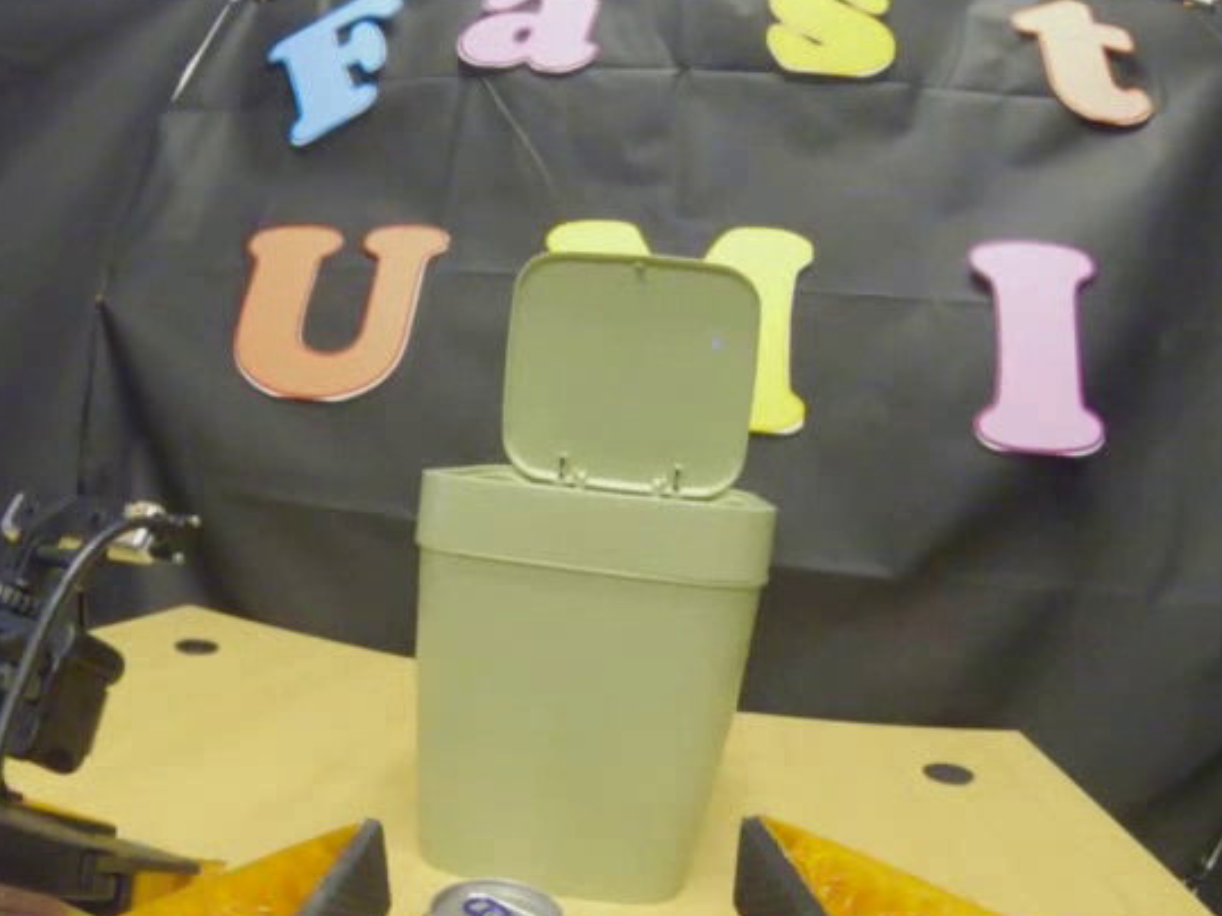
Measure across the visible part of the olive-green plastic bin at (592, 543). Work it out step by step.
True span ≈ 18.8 cm
Edges: (419, 548), (756, 596)
Span in the image = √((756 − 419)² + (596 − 548)²) = 340 px
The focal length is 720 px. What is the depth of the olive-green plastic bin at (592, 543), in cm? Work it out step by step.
Distance = focal length × true span / span in the image = 720 × 18.8 / 340 = 39.8 cm
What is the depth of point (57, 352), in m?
0.85
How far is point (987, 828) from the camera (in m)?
0.50
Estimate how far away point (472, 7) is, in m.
0.90
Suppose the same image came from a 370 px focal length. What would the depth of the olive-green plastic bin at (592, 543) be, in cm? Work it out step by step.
Distance = focal length × true span / span in the image = 370 × 18.8 / 340 = 20.5 cm
